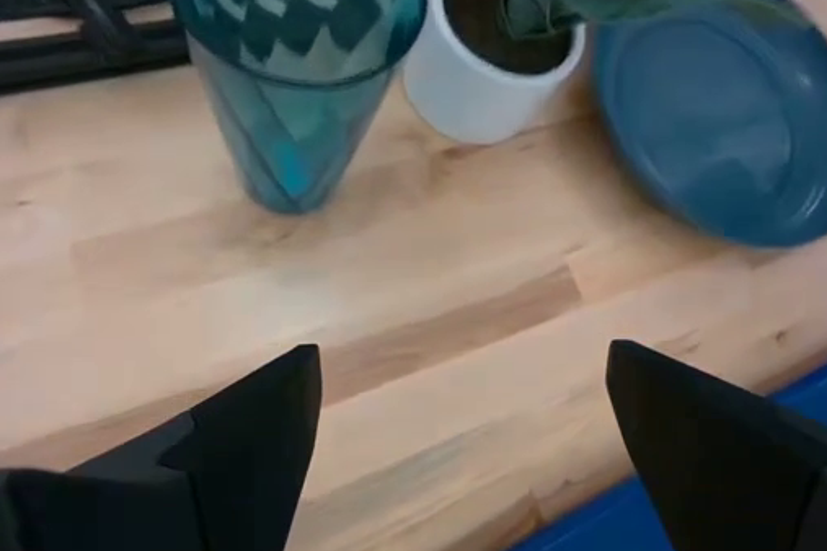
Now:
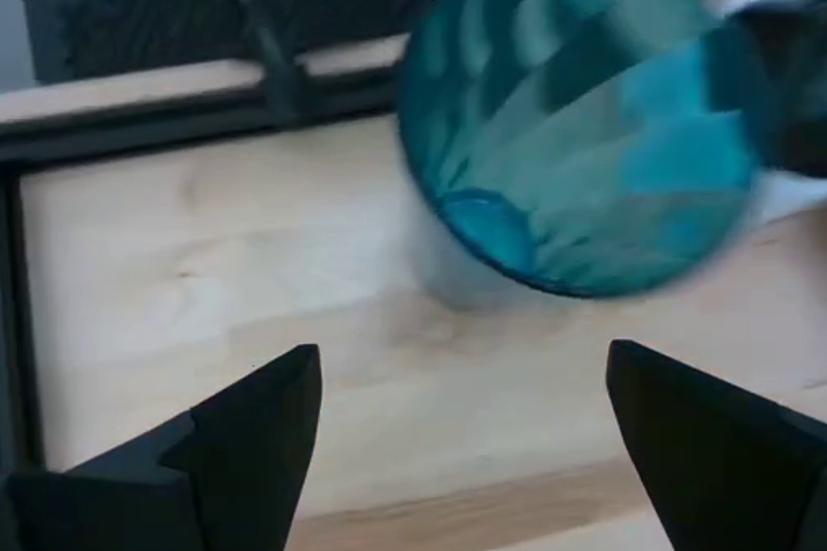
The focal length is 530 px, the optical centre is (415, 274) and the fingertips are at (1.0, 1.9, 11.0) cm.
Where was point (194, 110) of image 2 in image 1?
[20, 53]
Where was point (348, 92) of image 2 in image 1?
[165, 36]
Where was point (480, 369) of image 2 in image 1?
[307, 259]
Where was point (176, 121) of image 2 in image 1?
[3, 64]
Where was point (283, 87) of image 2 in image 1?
[102, 30]
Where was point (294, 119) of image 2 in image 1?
[117, 59]
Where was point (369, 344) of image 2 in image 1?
[207, 249]
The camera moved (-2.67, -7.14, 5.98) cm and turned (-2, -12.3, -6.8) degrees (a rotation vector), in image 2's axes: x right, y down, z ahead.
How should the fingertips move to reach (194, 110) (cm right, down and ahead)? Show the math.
In image 1: (20, 53)
Lens distortion: small
Corrected for the turn = (20, 53) rotated by (2, 12.3, 6.8) degrees = (196, 24)
Disparity in y = 24 - 110 = -86 px
Pixels from centre = 24 - 274 = -250 px
Depth = (focal length * move down - pixels from centre * move ahead) / disparity = (530 * (-7.14) - (-250) * 5.98) / (-86) = (-3784.2 - (-1495)) / (-86) = -2289.2 / (-86) = 26.6 cm
Right of the camera = (x - centre x) * depth / focal length = (194 - 415) * 26.6 / 530 = -11.1 cm
Down from the camera = (y - centre y) * depth / focal length = (110 - 274) * 26.6 / 530 = -8.2 cm
From the fingertips = (right, down, depth) - fingertips = (-11.1, -8.2, 26.6) - (1.0, 1.9, 11.0) = (-12.1, -10.1, 15.6) cm
Is that point where the fingertips would close? no
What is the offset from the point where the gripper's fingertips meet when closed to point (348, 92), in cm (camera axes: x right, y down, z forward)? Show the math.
In image 1: (165, 36)
Lens distortion: small
Corrected for the turn = (165, 36) rotated by (2, 12.3, 6.8) degrees = (319, 10)
Disparity in y = 10 - 92 = -82 px
Pixels from centre = 10 - 274 = -264 px
Depth = (focal length * move down - pixels from centre * move ahead) / disparity = (530 * (-7.14) - (-264) * 5.98) / (-82) = (-3784.2 - (-1578.72)) / (-82) = -2205.48 / (-82) = 26.9 cm
Right of the camera = (x - centre x) * depth / focal length = (348 - 415) * 26.9 / 530 = -3.4 cm
Down from the camera = (y - centre y) * depth / focal length = (92 - 274) * 26.9 / 530 = -9.2 cm
From the fingertips = (right, down, depth) - fingertips = (-3.4, -9.2, 26.9) - (1.0, 1.9, 11.0) = (-4.4, -11.1, 15.9) cm
Is that point where the fingertips would close? no
